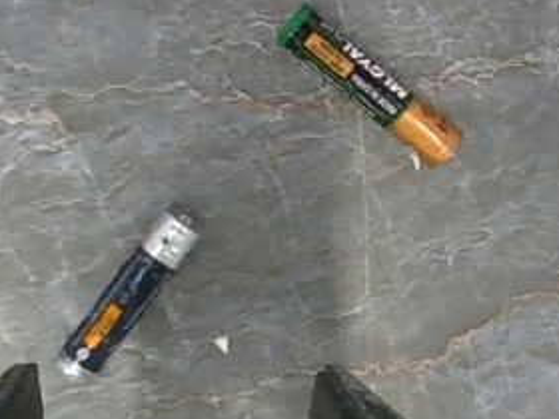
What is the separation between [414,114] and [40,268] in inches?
3.35

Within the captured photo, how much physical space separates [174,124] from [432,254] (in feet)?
0.204

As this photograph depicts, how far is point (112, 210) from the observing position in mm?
185

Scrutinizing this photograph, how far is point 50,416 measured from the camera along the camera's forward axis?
0.188 meters

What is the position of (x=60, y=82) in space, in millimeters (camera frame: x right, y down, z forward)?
(-47, -27, 182)

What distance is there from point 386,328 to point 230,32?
0.072 m

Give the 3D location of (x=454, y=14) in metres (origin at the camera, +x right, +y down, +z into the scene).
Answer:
(0.035, -0.040, 0.187)

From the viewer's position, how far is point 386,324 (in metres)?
0.192

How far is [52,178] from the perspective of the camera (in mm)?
183

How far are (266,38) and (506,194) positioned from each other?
61mm

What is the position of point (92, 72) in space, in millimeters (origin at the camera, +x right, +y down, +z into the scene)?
(-40, -29, 182)

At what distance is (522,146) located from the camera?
0.191m

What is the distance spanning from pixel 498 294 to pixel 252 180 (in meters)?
0.059

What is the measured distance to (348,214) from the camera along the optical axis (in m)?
0.189

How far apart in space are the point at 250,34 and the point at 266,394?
7.8cm

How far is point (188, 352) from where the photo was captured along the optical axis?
0.189m

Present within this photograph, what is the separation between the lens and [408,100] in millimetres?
178

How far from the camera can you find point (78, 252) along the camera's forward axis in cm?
18.5
